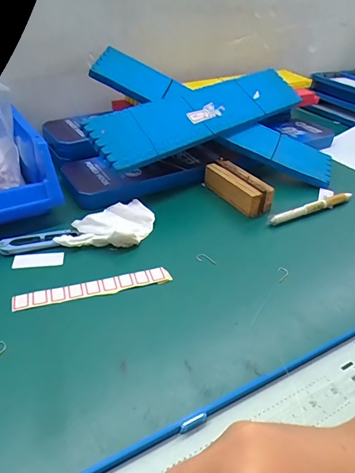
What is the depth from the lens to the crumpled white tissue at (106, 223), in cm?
38.5
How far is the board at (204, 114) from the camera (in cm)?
48.9
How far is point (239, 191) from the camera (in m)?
0.434
